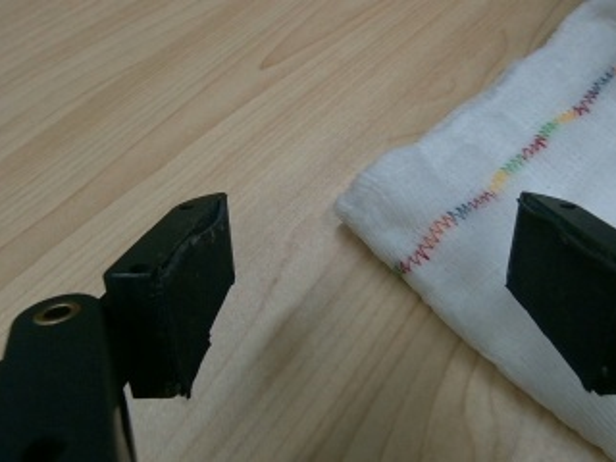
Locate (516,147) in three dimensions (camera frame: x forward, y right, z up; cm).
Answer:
(12.3, 6.4, 2.6)

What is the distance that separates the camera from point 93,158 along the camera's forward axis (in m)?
0.159

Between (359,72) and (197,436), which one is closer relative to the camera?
(197,436)

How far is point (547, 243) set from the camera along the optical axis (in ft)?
0.258

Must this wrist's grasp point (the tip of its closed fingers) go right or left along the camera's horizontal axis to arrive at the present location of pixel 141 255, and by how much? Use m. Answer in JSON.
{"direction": "left", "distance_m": 0.049}

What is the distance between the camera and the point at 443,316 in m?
0.117

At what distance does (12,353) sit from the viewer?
6.4 centimetres

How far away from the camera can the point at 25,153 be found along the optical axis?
6.43 inches

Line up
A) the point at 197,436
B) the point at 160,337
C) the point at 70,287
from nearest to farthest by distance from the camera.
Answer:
the point at 160,337 → the point at 197,436 → the point at 70,287

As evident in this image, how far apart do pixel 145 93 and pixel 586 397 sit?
0.179m

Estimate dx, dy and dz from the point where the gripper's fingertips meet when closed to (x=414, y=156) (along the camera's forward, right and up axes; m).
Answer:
(0.007, 0.011, 0.023)

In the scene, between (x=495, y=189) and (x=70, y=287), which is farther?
(x=70, y=287)

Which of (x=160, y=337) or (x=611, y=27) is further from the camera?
(x=611, y=27)

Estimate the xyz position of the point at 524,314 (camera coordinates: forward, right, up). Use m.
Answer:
(0.102, 0.056, -0.021)

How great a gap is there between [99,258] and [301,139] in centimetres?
7.9

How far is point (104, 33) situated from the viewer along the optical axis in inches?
7.47

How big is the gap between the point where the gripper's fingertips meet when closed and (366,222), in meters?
0.008

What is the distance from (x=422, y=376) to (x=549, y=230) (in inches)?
2.23

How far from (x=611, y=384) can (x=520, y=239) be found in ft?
0.106

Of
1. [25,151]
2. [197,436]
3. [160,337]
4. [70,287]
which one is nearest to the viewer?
[160,337]

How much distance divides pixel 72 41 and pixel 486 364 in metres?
0.208

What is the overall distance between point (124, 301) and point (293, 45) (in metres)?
0.140

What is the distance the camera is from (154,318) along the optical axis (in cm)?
7.3

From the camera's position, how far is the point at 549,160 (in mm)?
120

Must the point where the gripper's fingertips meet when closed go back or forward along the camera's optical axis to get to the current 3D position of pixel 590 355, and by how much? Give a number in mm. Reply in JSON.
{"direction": "back", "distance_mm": 43}

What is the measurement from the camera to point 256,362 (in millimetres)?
121

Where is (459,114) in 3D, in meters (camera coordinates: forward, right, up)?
(0.136, 0.051, 0.039)
